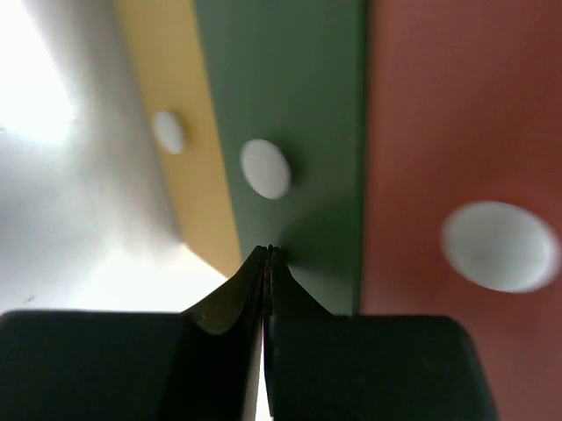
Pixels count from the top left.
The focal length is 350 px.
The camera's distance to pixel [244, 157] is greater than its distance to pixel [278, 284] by 31 mm.
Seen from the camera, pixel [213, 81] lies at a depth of 133 mm.
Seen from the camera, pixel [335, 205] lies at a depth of 111 mm.
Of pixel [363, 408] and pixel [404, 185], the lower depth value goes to pixel [363, 408].
